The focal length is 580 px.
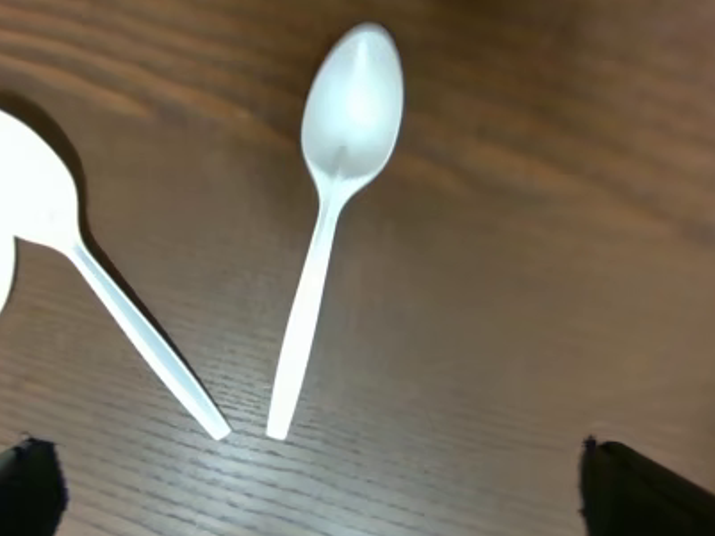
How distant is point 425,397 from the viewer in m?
0.247

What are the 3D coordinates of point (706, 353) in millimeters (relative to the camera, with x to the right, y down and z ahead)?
(145, 36, 250)

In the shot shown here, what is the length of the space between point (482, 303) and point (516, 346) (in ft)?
0.076

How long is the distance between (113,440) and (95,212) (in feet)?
0.323

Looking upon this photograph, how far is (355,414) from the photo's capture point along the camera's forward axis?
246mm

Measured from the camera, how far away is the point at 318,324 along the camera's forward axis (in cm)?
24.3

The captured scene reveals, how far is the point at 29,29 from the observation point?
22.9 centimetres

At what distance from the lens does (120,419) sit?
0.242 metres

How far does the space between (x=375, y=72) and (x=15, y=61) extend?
0.490 ft

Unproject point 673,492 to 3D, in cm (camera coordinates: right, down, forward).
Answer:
(4.0, 2.9, 7.6)

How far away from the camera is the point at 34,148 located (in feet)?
0.725

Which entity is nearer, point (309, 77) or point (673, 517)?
point (673, 517)

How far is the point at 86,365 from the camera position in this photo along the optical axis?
0.240 m

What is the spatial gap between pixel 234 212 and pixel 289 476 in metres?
0.115

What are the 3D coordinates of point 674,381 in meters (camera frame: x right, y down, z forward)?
(0.132, 0.048, 0.250)

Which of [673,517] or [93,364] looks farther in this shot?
[93,364]

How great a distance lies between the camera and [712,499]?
0.243 ft

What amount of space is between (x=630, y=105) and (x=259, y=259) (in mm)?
163

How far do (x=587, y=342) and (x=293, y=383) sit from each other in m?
0.124

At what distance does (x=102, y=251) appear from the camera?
9.32 inches
